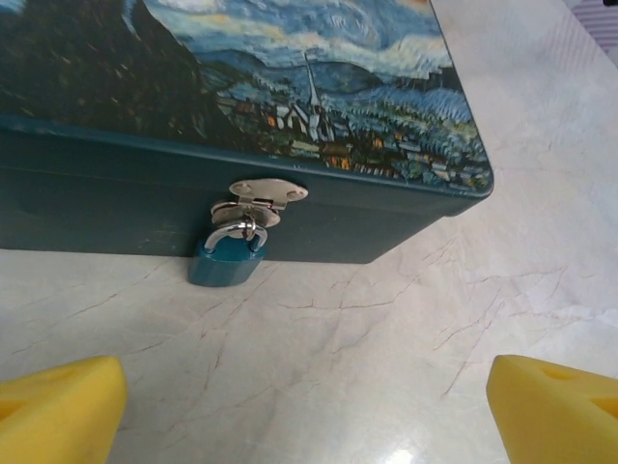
fingertip line-up move for the padlock at (227,263):
left: 2.8cm; up: 0.2cm
three-part end effector move to the painted tin at (290,87):
left: 0.5cm; up: 6.2cm; forward: 5.2cm
finger-to-metal hasp at (259,196) gap:
5.1cm
tool tip to the padlock at (227,263) along axis:
5.1cm
